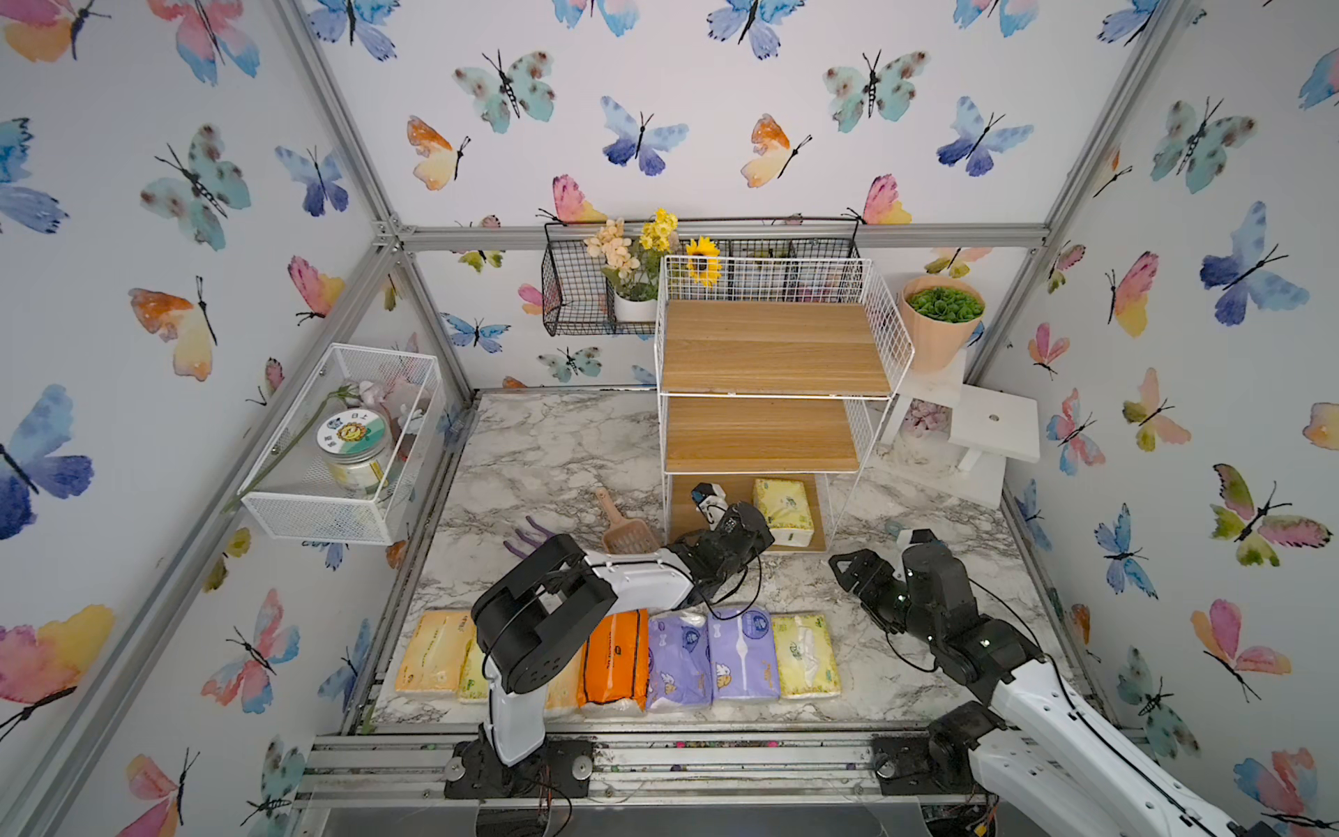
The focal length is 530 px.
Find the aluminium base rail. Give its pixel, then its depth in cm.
(915, 770), 74.3 cm
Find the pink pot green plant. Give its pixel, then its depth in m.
(939, 318), 0.852 m
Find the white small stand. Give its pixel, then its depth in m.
(990, 428), 0.954 m
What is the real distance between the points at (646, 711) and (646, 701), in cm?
2.4
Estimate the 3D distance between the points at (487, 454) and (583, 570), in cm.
68.3
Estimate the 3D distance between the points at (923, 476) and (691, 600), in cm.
62.6
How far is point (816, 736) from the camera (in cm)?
78.9
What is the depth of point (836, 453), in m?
0.799
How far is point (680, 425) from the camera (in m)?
0.850
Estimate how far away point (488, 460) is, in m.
1.113
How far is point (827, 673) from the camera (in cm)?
79.5
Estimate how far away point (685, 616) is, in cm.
86.1
